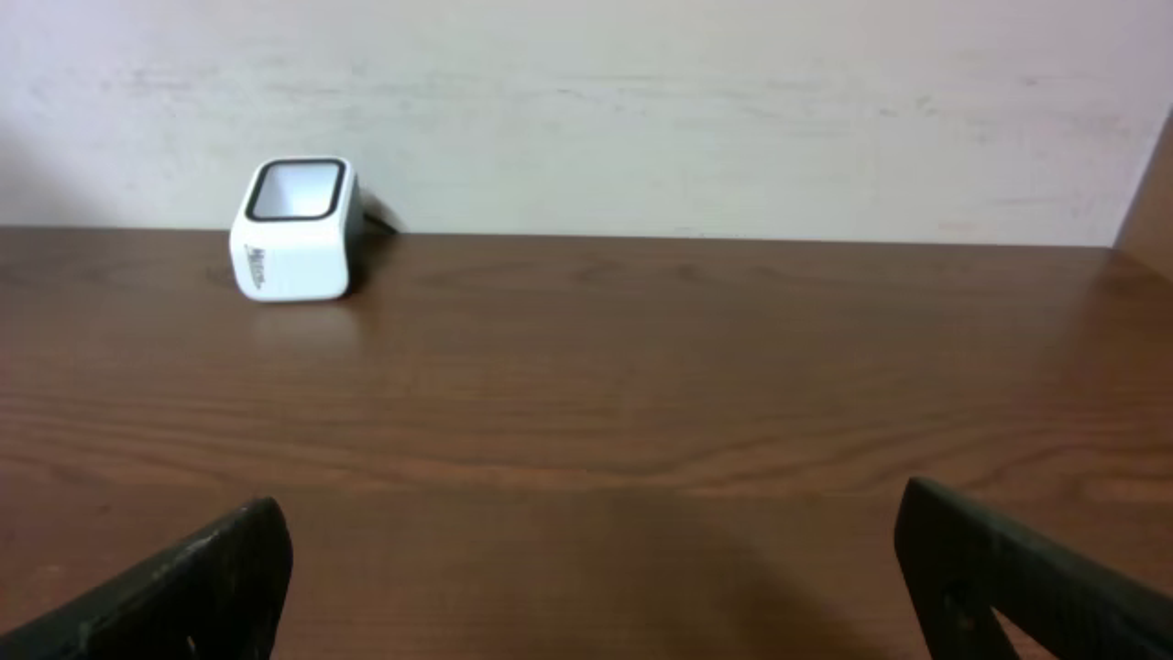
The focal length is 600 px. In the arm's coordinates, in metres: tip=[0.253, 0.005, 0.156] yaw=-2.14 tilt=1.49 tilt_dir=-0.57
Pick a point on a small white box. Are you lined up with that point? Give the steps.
Small white box: pixel (295, 235)
Spot straight below the gripper: below the image
Gap right in the image ≈ -0.219 m
Gap up in the image ≈ 0.363 m
Image right, in the arm's axes = (cos(yaw), sin(yaw)) = (cos(-2.14), sin(-2.14)) = (-0.539, -0.842)
Image up, in the arm's axes = (-sin(yaw), cos(yaw)) = (0.842, -0.539)
Move = gap right × image right + gap up × image up = -0.219 × (-0.539, -0.842) + 0.363 × (0.842, -0.539) = (0.424, -0.011) m
New position = tip + move = (0.253, 0.005) + (0.424, -0.011) = (0.677, -0.006) m
Length of the move = √(0.424² + (-0.011)²) = 0.424 m
Lined up (within 0.02 m)? 0.424 ≥ 0.02, so no
